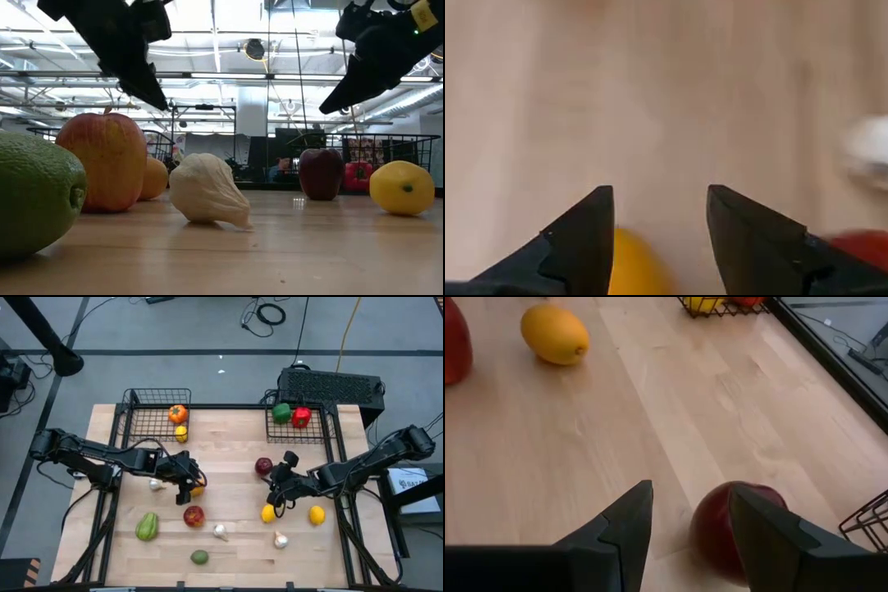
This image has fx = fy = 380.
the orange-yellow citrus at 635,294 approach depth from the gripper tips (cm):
3.8
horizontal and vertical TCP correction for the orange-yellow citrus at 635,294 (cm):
left: 0.6 / down: 6.4
